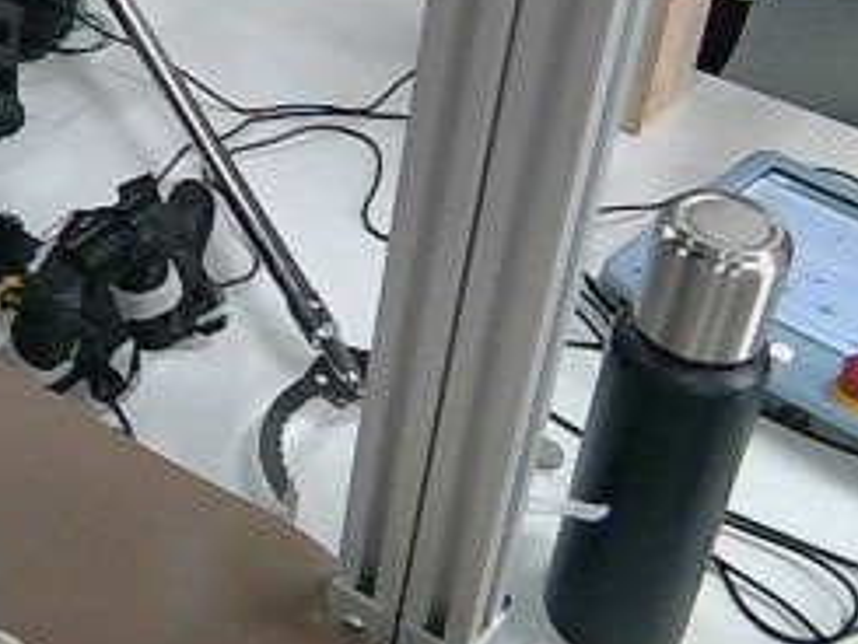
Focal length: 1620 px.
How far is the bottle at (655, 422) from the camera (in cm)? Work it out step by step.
Physical span ≈ 6.5 cm
Opposite edges: (594, 406), (742, 447)
Span in the image = √((742 − 594)² + (447 − 406)²) = 154 px
Depth = focal length × physical span ÷ span in the image = 1620 × 6.5 ÷ 154 = 68.4 cm
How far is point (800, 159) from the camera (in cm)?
118.9
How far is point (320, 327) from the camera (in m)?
0.957
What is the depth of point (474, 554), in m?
0.607
